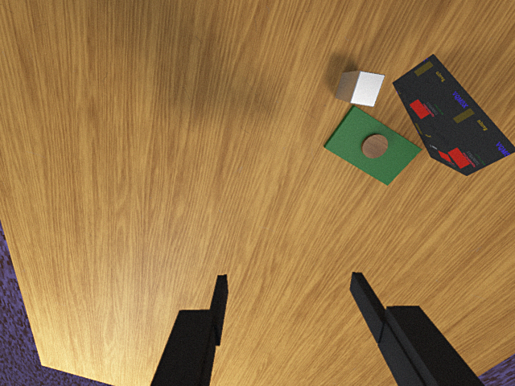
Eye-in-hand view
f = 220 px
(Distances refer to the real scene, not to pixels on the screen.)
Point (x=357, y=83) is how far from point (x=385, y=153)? 12.5 centimeters
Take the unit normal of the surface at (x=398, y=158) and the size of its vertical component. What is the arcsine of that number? 90°
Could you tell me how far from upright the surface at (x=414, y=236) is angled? 90°
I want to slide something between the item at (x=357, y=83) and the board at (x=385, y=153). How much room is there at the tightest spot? 0.4 centimeters
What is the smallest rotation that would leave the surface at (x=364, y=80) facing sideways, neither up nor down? 90°
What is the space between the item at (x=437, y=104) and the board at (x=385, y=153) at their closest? 0.7 centimeters
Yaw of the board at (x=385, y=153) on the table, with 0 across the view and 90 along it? 29°
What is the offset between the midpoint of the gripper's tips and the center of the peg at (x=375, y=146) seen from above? 11.4 centimeters
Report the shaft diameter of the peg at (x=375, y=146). 3.0 centimeters
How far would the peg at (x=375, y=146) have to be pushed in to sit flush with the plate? 0.7 centimeters
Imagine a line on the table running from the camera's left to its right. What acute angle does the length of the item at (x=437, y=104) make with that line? 51°
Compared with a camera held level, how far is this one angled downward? 63°
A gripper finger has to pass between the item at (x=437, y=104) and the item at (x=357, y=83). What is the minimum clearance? 3.7 centimeters
